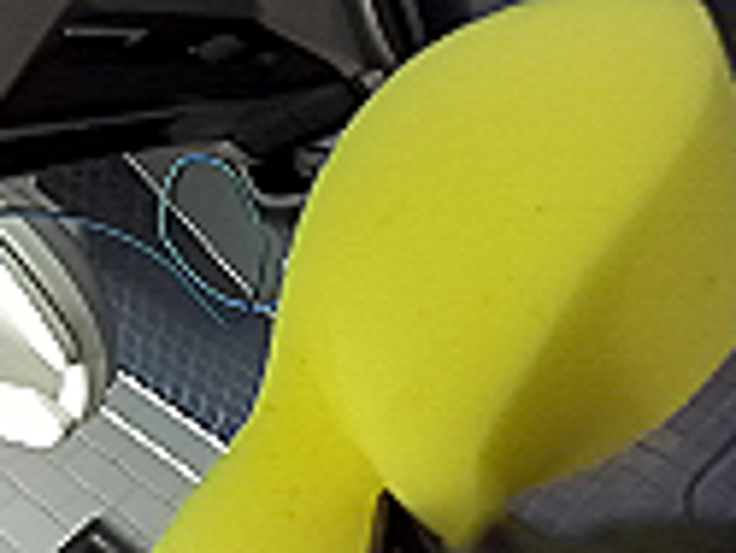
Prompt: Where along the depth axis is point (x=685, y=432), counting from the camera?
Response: About 706 mm from the camera.

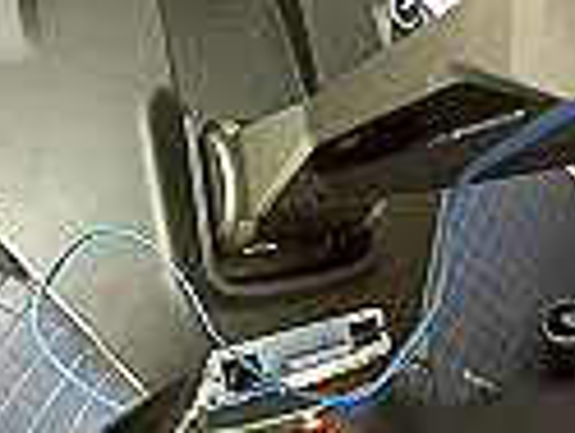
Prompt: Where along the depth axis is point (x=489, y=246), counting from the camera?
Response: About 1116 mm from the camera.

